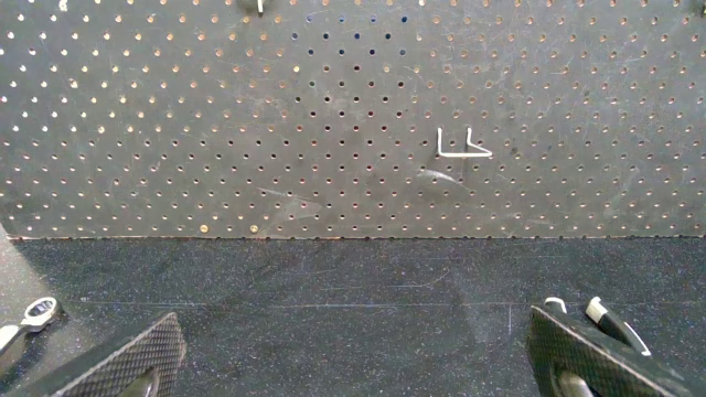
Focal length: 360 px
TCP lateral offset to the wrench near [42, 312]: 24.8 cm left
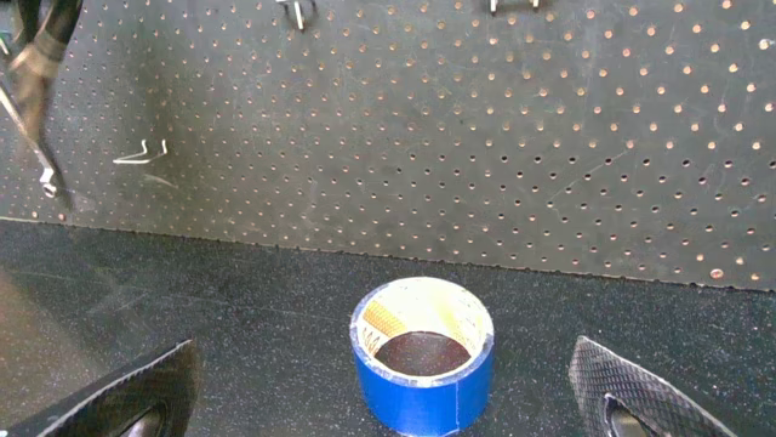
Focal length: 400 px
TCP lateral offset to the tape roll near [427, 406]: 2.2 cm right
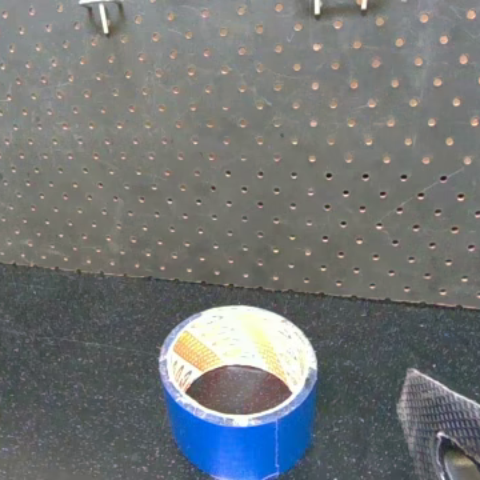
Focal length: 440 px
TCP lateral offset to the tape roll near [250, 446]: 2.6 cm right
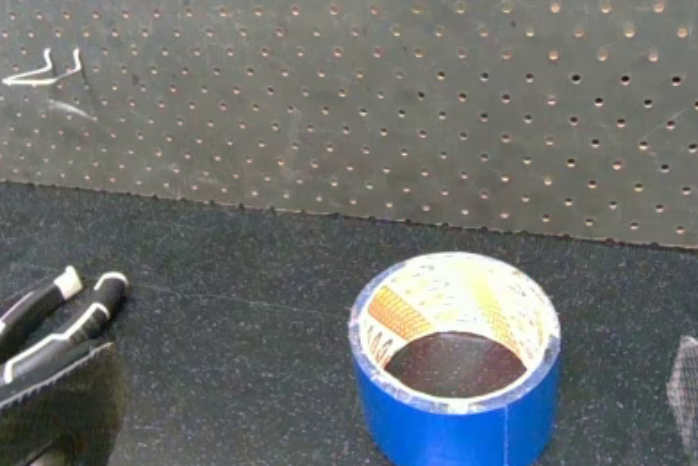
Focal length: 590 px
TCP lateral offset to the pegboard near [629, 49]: 12.2 cm right
